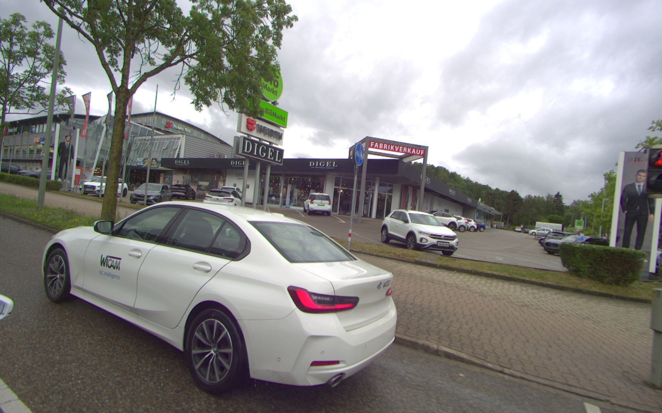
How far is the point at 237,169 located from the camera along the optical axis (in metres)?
34.1

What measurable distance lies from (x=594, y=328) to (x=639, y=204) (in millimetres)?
12232

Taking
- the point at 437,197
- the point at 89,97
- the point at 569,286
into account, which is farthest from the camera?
the point at 437,197

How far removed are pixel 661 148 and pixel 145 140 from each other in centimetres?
5600

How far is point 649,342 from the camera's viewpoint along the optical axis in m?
5.91

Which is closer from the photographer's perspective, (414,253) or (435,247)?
(414,253)

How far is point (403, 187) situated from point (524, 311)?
25514 mm

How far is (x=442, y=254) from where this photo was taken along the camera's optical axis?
543 inches

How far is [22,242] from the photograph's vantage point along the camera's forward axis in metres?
7.60

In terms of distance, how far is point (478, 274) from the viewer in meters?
10.2

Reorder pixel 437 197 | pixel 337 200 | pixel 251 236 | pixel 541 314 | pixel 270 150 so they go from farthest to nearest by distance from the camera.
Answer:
pixel 437 197 > pixel 337 200 > pixel 270 150 > pixel 541 314 > pixel 251 236

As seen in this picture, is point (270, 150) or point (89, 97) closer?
point (270, 150)

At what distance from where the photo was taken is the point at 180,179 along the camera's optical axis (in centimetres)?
4168

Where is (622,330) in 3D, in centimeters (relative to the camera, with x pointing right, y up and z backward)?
(555, -212, -651)

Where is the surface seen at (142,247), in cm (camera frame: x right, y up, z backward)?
(-190, -31, -341)

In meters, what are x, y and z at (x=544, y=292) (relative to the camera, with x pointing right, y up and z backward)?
(5.67, -1.99, -9.10)

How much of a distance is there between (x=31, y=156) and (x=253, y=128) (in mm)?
71549

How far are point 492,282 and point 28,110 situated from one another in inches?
837

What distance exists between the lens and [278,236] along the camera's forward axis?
279 centimetres

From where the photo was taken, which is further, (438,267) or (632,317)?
(438,267)

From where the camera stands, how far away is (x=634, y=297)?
10038 millimetres

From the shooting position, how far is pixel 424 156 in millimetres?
24668

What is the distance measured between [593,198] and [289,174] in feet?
184
